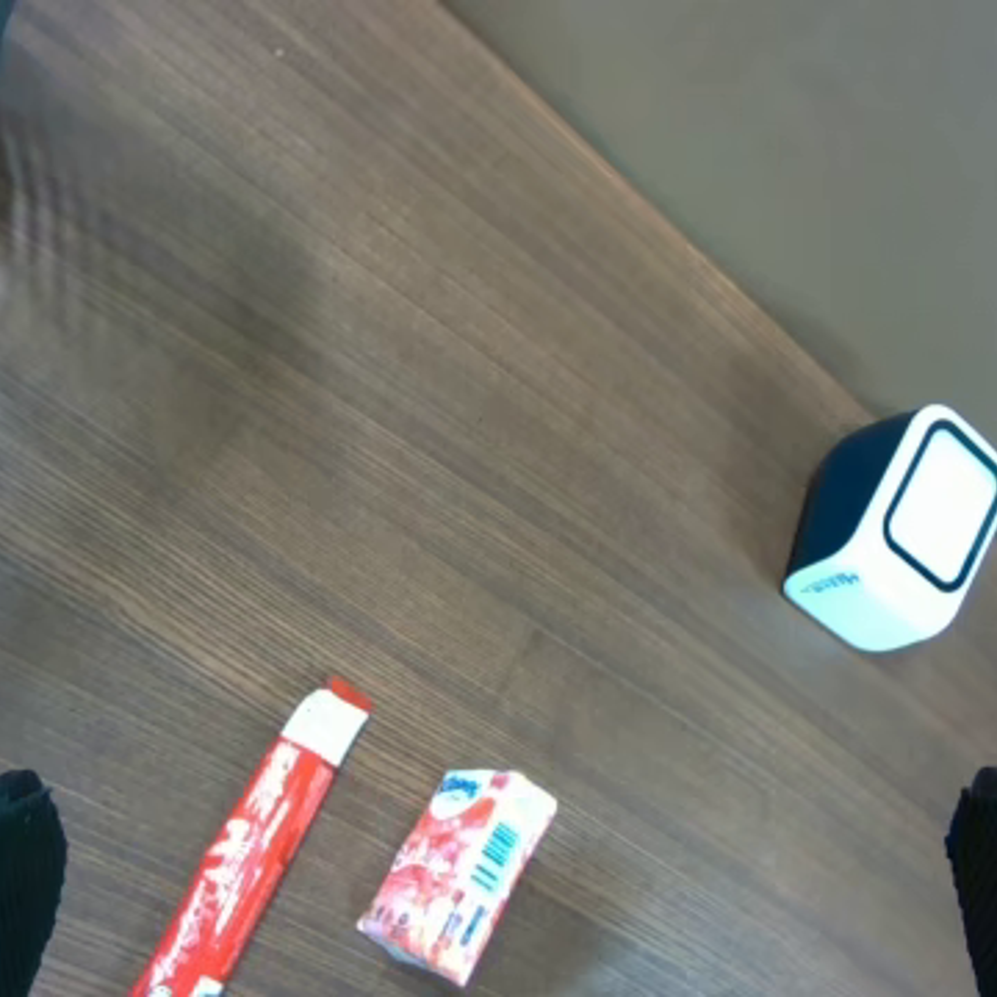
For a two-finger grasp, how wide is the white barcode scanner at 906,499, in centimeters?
10.1 cm wide.

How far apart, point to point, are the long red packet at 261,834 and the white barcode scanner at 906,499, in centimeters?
That's roughly 36.9 cm.

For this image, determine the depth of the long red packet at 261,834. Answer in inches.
13.1 in or so.

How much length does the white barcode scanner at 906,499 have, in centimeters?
Approximately 14.2 cm.

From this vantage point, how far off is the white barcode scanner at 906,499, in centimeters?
That's 49.1 cm.

